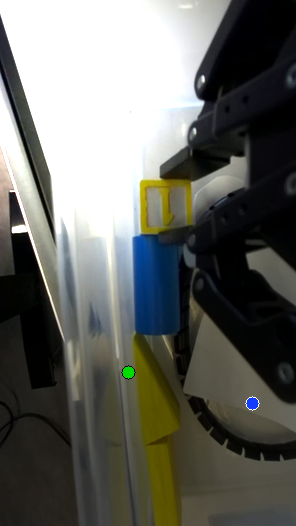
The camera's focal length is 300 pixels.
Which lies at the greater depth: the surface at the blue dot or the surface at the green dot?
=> The surface at the blue dot, by depth.
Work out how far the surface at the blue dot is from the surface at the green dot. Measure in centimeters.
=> About 9.3 cm apart.
